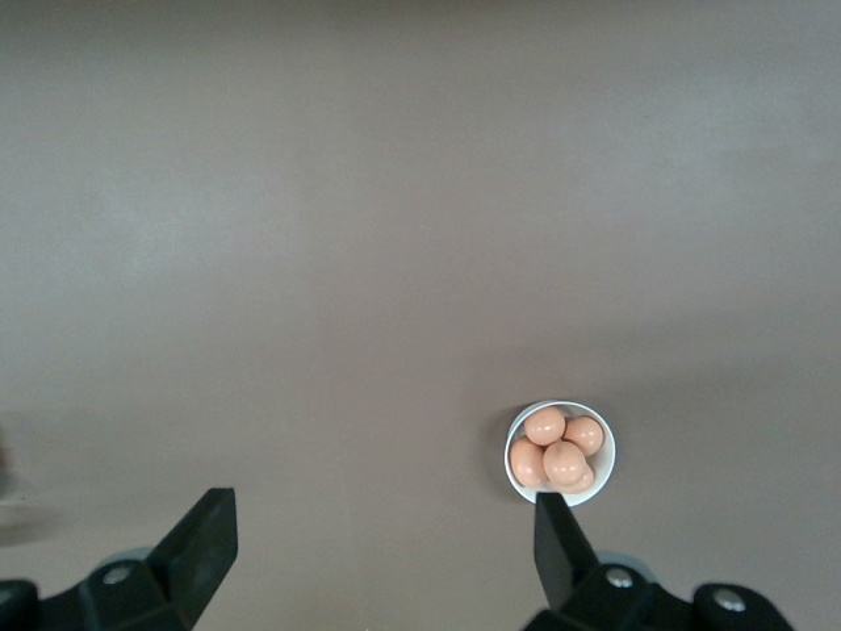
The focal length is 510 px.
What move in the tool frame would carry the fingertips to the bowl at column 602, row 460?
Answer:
20.3 centimeters to the right, 13.4 centimeters down and 35.7 centimeters forward
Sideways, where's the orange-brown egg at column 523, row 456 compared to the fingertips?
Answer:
11.9 centimeters to the right
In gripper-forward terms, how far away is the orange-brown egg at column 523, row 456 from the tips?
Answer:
35.7 centimeters
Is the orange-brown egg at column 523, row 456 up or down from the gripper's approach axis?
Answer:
down
